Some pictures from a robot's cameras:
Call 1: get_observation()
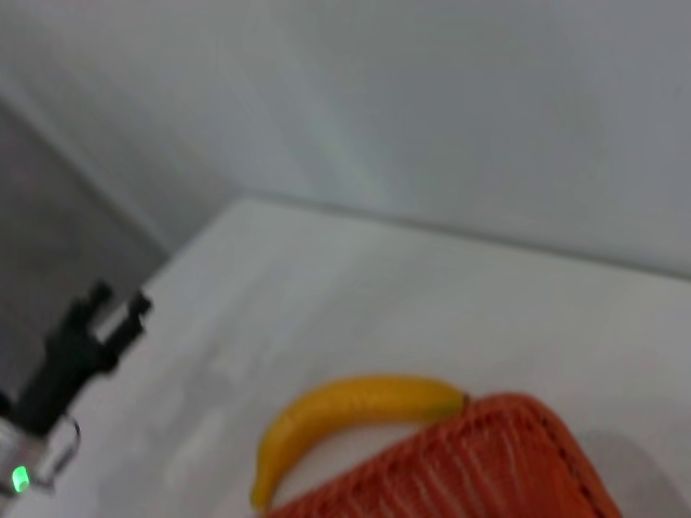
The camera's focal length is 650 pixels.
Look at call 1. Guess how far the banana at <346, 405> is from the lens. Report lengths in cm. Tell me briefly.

The z-distance from the camera to the banana at <346, 405> is 52.0 cm.

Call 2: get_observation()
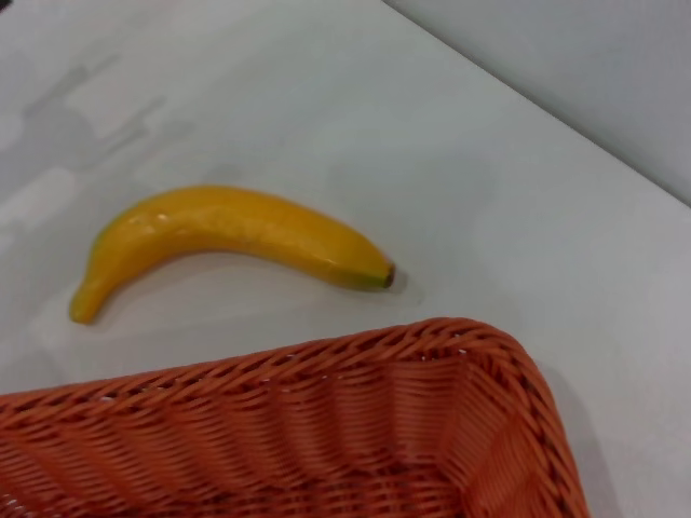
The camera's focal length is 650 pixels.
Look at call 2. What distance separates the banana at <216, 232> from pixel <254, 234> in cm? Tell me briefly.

Between the banana at <216, 232> and pixel <254, 234>, the distance is 2.4 cm.

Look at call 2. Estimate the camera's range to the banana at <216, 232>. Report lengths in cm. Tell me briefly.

The camera sees the banana at <216, 232> at a depth of 38.4 cm.

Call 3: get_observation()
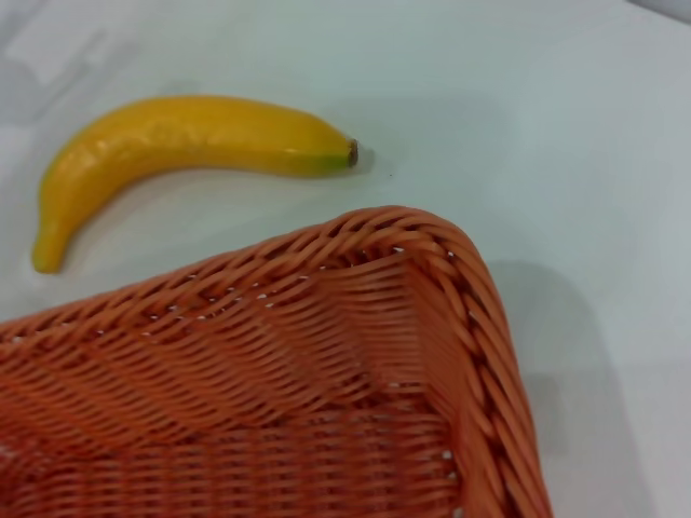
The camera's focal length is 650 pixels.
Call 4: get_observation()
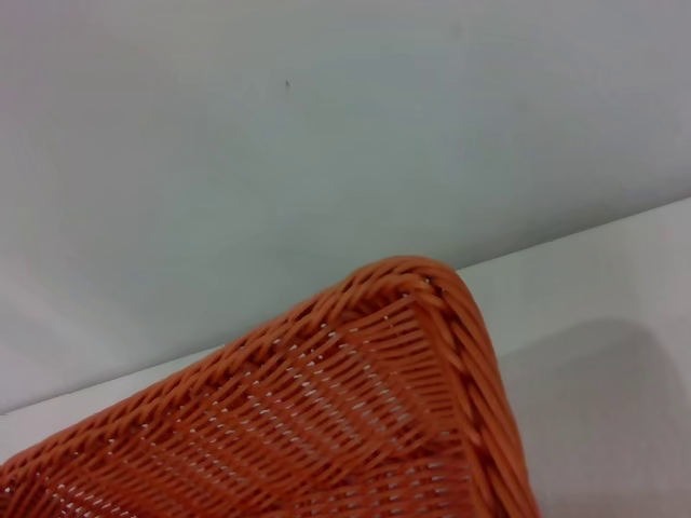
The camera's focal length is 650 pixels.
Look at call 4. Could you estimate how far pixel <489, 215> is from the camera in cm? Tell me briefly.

Pixel <489, 215> lies at roughly 38.4 cm from the camera.

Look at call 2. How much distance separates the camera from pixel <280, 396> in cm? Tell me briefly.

Relative to the camera, pixel <280, 396> sits at a depth of 28.3 cm.

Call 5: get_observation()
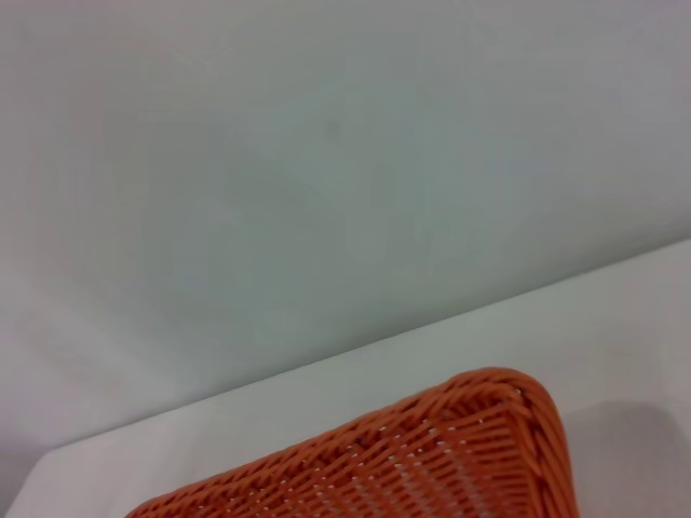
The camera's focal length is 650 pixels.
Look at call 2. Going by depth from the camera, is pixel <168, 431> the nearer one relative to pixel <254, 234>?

yes

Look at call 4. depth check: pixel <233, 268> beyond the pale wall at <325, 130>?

yes

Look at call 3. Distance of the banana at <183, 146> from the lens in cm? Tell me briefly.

The estimated depth of the banana at <183, 146> from the camera is 35.3 cm.

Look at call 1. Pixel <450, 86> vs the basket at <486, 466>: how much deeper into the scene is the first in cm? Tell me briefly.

Depth-wise, pixel <450, 86> exceeds the basket at <486, 466> by 7.9 cm.

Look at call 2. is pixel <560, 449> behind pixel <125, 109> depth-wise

no

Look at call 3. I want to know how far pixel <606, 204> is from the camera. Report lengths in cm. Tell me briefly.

Pixel <606, 204> is at a depth of 31.5 cm.

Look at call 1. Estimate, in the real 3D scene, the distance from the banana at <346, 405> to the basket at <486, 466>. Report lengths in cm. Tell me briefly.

As the crow flies, the banana at <346, 405> to the basket at <486, 466> is 15.4 cm.

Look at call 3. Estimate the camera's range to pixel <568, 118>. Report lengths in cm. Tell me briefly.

Seen from the camera, pixel <568, 118> lies at a depth of 33.8 cm.

